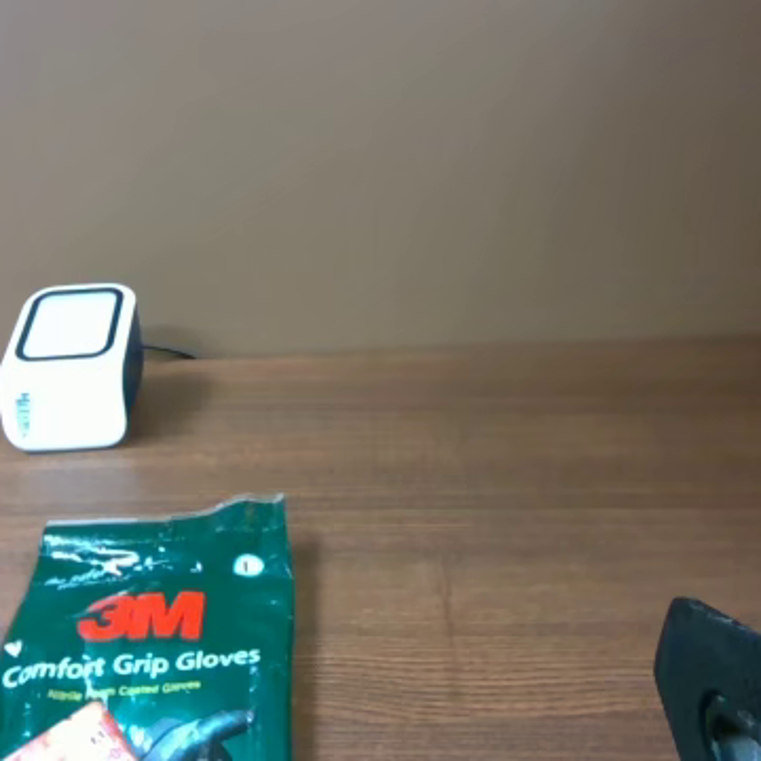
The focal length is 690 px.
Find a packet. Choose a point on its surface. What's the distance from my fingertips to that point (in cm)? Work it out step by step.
Where the fingertips would meet: pixel (326, 629), depth ≈ 9.5 cm
Packet: pixel (144, 673), depth ≈ 29.2 cm
Forward = object depth − fingertip depth = 29.2 − 9.5 = 19.7 cm
Right of the fingertips ≈ -7.8 cm
Down from the fingertips ≈ 9.2 cm
Straight-line distance = √(forward² + right² + down²) = √(19.7² + (-7.8)² + 9.2²) = 23.1 cm
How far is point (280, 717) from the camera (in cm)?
27.3
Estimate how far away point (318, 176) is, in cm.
56.6
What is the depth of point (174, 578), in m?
0.344
